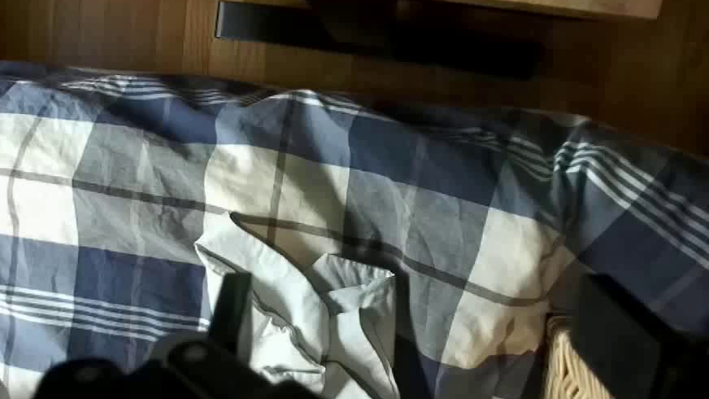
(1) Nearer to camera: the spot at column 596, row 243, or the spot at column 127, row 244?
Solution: spot at column 596, row 243
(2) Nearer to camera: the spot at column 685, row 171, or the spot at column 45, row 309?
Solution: spot at column 685, row 171
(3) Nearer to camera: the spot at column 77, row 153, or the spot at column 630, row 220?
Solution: spot at column 630, row 220
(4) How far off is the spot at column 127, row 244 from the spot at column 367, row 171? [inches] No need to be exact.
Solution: 11
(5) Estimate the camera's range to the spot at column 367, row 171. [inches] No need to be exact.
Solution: 24
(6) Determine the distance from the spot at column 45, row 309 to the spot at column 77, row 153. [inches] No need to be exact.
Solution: 8
